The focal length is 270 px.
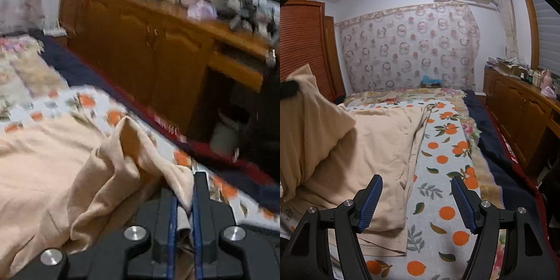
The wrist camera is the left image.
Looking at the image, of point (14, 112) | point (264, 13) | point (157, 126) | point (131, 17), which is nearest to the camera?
point (14, 112)

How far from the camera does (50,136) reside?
1.300 feet

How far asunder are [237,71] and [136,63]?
2.237ft

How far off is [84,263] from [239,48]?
4.120ft

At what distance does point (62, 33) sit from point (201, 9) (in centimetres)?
131.8

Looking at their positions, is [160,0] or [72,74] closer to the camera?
[72,74]

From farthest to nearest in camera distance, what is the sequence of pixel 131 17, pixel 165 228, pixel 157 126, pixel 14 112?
pixel 131 17, pixel 157 126, pixel 14 112, pixel 165 228

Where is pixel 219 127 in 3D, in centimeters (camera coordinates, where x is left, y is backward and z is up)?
(-49.2, -163.5, 7.2)

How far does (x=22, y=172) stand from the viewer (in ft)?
1.087

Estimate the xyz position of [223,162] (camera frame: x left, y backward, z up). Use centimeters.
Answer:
(-24.8, -78.2, -6.9)

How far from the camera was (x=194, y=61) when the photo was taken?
52.46 inches

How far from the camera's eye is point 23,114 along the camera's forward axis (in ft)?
1.404

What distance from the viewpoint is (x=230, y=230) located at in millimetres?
77

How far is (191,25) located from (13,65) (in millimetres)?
893

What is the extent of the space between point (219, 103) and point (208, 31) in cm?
49.2

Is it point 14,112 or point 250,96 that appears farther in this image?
point 250,96

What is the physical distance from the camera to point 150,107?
170.2cm

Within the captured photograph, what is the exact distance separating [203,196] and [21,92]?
3.328 feet

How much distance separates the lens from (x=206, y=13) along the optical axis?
1.309 m

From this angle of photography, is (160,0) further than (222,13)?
Yes

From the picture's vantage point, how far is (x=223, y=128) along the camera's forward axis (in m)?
1.615

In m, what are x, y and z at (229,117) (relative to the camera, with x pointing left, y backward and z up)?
(-0.547, -1.602, 0.136)

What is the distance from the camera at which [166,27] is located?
1384mm
